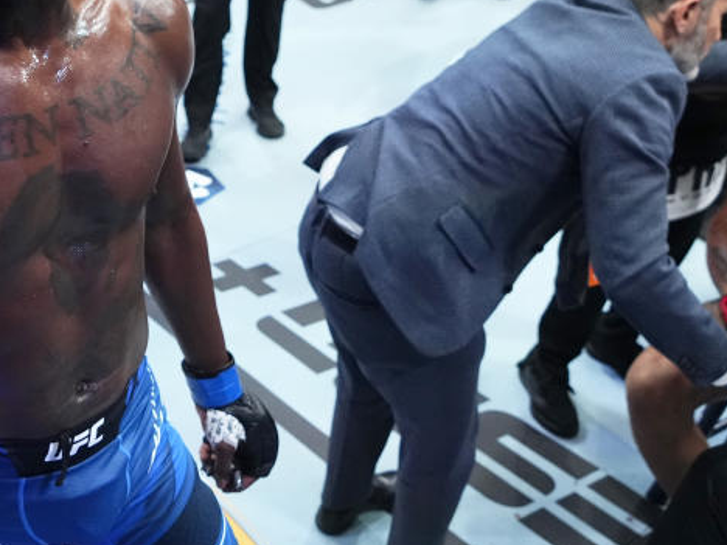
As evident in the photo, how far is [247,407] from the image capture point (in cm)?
183

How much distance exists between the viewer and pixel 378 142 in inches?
86.9

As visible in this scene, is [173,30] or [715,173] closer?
[173,30]

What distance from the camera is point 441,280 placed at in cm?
205

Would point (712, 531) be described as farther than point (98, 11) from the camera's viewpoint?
Yes

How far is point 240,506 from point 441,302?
3.35 feet

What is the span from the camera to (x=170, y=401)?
3105mm

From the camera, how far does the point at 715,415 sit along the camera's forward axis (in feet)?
9.36

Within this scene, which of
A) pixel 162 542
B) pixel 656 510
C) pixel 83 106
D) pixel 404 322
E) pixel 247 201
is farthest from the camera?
pixel 247 201

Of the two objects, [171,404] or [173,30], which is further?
[171,404]

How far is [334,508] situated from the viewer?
8.81 ft

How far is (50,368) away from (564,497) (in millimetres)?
1898

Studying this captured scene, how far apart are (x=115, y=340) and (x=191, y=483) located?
30 cm

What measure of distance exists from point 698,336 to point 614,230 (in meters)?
0.28

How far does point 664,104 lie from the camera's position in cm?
195

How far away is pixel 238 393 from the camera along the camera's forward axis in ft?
5.98

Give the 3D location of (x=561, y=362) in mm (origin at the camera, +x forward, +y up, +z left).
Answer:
(3163, -255, -555)

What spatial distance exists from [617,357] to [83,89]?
2.42 m

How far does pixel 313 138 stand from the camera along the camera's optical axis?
4613mm

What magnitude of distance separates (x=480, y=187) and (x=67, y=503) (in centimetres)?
100

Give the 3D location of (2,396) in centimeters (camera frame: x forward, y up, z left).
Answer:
(136, -16, 47)

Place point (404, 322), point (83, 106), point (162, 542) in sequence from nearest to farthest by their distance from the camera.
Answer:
point (83, 106) → point (162, 542) → point (404, 322)

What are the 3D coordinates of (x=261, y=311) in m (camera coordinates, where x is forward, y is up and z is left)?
(3.55, -0.13, 0.34)
